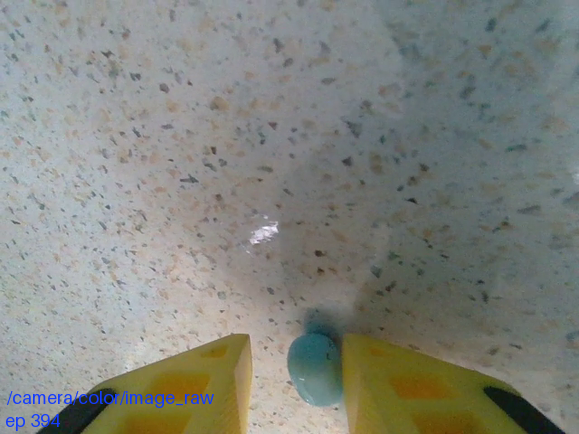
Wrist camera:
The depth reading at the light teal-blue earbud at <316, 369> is 9.1 cm.
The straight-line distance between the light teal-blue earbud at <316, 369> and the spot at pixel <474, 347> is 3.9 cm.
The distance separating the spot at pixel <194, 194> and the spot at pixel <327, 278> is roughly 4.1 cm.
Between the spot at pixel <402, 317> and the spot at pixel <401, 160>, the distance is 4.1 cm.
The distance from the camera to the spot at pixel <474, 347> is 8.5 cm.
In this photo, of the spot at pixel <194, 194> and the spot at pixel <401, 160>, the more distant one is the spot at pixel <194, 194>.
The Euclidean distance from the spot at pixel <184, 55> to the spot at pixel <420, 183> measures 5.5 cm.
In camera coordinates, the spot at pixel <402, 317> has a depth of 8.8 cm.
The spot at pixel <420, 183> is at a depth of 7.0 cm.
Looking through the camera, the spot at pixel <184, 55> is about 7.4 cm away.
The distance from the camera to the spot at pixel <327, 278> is 9.0 cm.
